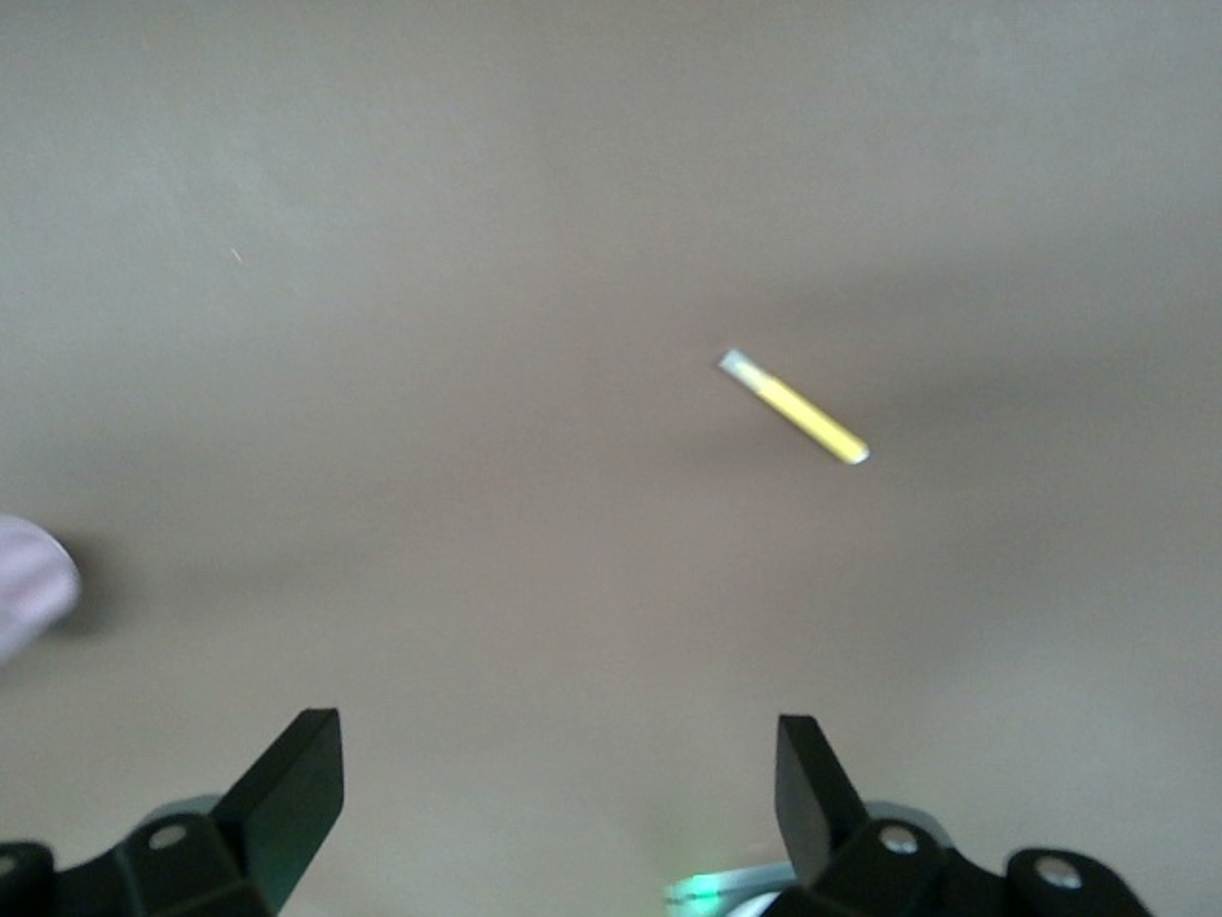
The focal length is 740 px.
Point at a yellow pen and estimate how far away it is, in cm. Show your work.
Position in the image: (766, 386)
Endpoints: (723, 355), (863, 459)
Span in the image = √((863 - 723)² + (459 - 355)²) = 174 px
Actual span ≈ 13.5 cm
Distance = focal length × actual span / span in the image = 740 × 13.5 / 174 = 57.4 cm
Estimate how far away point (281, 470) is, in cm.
55.0
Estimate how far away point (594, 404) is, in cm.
54.4
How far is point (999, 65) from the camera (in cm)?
47.9
